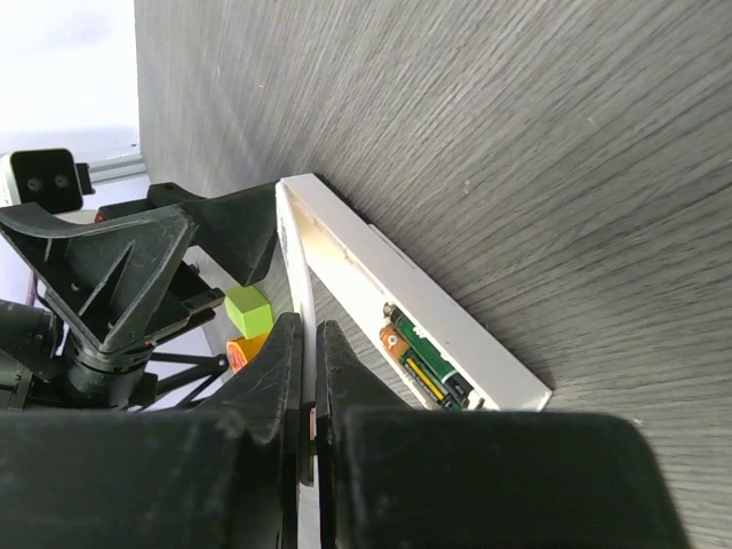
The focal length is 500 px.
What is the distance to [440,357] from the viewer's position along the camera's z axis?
0.578 ft

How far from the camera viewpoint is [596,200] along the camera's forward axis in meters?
0.13

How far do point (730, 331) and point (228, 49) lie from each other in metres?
0.30

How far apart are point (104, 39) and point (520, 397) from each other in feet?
2.11

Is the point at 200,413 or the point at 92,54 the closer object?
the point at 200,413

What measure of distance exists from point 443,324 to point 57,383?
0.911 ft

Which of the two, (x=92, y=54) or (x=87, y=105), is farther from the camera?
(x=87, y=105)

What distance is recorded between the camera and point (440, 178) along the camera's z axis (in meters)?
0.17

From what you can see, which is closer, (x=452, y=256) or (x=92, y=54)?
(x=452, y=256)

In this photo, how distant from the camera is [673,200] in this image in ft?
0.36

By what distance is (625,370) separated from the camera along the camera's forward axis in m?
0.13

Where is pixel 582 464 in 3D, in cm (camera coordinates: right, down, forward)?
(1.4, 1.3, 3.4)

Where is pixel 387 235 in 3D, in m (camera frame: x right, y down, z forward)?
(0.008, -0.017, 0.211)

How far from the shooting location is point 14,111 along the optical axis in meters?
0.62

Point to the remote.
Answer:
(293, 256)

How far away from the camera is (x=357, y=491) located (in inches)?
1.30

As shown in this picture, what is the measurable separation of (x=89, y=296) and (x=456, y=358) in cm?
18.6

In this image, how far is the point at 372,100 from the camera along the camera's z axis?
0.19 meters
